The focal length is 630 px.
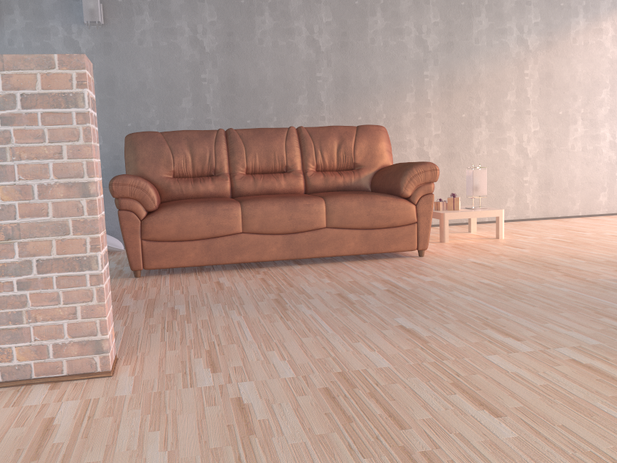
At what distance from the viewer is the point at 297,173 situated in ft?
15.6

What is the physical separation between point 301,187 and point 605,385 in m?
3.11

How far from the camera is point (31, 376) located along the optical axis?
6.74ft

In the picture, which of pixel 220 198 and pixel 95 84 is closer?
pixel 220 198

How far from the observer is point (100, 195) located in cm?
215

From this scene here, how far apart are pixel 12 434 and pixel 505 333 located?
1.75m

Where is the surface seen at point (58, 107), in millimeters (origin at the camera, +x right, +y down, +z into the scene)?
(-791, -391, 1991)

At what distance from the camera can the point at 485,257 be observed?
13.9ft

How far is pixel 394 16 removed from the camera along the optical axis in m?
5.93

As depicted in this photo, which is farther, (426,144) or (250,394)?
(426,144)

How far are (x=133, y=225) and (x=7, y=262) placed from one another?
1.93 metres

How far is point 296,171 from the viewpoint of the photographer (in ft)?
15.7

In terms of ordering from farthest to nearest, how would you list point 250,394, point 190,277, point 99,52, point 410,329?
point 99,52
point 190,277
point 410,329
point 250,394

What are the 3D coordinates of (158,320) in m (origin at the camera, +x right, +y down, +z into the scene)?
(-0.69, 0.41, 2.86)

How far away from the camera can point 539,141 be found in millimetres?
6382

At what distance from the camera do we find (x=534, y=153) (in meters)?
6.38

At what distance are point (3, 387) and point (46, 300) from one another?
317mm

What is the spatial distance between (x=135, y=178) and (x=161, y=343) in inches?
67.2

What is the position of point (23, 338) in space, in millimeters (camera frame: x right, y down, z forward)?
(-929, 348, 2038)

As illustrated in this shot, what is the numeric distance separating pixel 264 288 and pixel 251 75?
9.24ft

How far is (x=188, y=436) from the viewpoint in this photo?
63.7 inches

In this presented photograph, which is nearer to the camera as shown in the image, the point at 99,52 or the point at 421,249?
the point at 421,249

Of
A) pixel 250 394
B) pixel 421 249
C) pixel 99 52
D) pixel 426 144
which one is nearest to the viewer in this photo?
pixel 250 394
